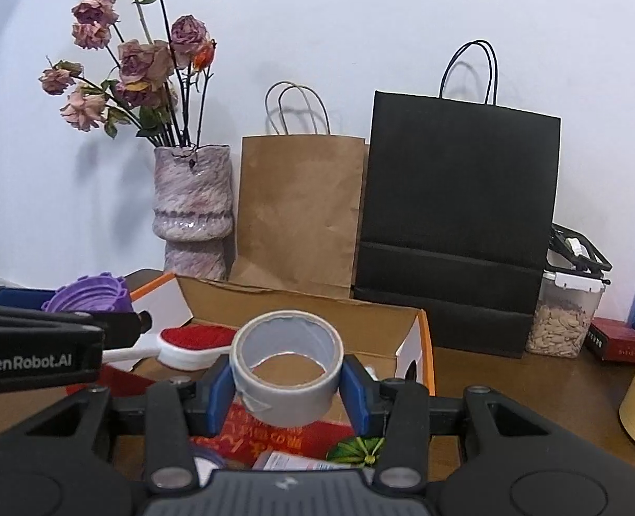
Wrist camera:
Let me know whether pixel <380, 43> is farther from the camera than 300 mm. Yes
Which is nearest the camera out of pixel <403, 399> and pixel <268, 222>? pixel <403, 399>
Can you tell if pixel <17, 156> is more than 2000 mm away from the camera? No
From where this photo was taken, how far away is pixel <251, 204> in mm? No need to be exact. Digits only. 610
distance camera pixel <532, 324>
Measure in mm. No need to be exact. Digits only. 479
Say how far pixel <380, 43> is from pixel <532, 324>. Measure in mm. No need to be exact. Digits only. 472
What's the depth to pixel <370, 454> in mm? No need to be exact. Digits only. 242
